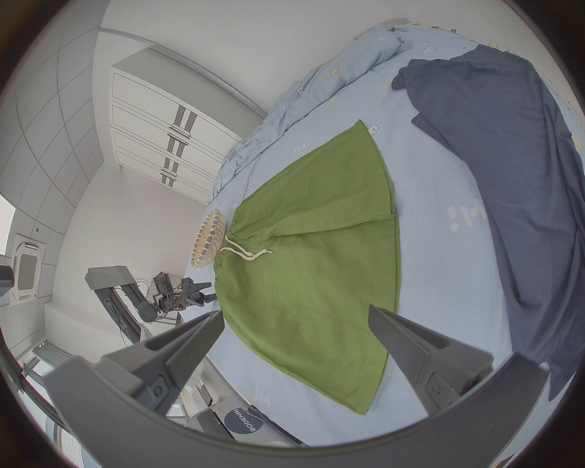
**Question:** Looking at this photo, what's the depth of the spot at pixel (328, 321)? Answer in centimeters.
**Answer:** 19.7 cm.

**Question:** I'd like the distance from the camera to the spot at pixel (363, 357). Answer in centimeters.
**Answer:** 14.5 cm.

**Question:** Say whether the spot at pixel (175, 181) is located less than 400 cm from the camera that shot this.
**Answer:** Yes.

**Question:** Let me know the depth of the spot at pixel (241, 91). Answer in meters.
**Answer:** 1.226 m.

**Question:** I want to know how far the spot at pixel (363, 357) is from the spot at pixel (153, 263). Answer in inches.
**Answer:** 140.9 in.

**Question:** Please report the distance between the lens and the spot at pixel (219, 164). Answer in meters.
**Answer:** 1.576 m.

